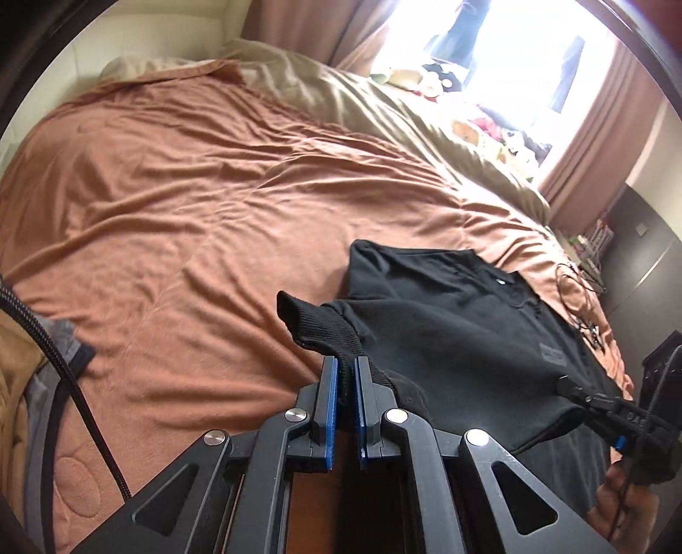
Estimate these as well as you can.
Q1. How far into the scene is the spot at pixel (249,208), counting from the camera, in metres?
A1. 0.354 m

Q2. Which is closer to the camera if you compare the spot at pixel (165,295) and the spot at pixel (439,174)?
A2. the spot at pixel (165,295)

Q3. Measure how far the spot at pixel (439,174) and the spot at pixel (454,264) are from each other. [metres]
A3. 0.371 m

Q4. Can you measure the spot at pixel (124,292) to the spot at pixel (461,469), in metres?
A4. 0.303 m

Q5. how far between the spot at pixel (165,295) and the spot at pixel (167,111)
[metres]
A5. 0.423 m

